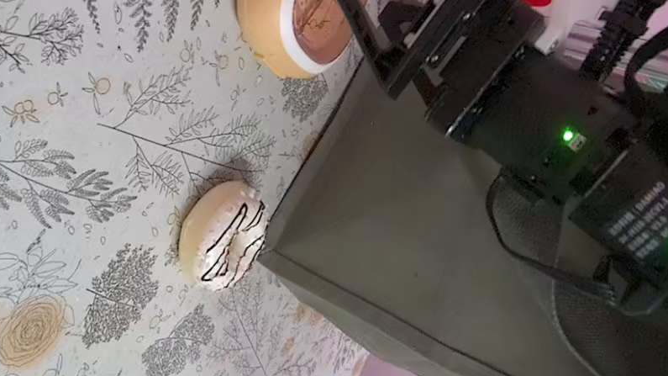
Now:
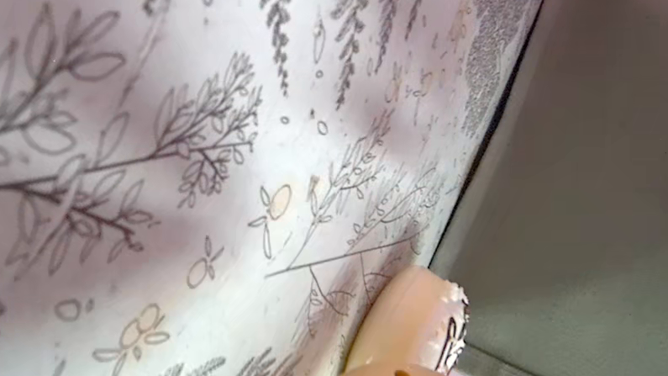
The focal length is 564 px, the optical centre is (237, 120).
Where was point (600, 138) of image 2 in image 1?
[385, 128]
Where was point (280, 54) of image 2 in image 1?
[87, 13]
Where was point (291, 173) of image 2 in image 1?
[103, 71]
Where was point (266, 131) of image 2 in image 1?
[83, 45]
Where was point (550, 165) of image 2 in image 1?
[354, 144]
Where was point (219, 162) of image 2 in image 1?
[57, 49]
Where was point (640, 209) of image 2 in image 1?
[399, 172]
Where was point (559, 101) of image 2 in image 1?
[364, 104]
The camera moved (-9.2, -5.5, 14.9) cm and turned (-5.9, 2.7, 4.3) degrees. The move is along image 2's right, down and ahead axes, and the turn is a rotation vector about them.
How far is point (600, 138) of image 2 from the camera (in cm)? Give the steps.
Match in image 1: (385, 128)
Lens distortion: small
Corrected for the turn = (385, 128) rotated by (5.9, -2.7, -4.3) degrees = (356, 60)
Shift in x = 356 - 600 = -244 px
Pixels from centre = 356 - 237 = 119 px
Depth = (focal length * move right - pixels from centre * move ahead) / shift = (564 * (-9.2) - 119 * 14.9) / (-244) = (-5188.8 - 1773.1) / (-244) = -6961.9 / (-244) = 28.5 cm
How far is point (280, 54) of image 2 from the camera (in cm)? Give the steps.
Match in image 1: (87, 13)
Lens distortion: small, but non-square pixels can throw off triangulation
Estimated depth ~ 9.8 cm
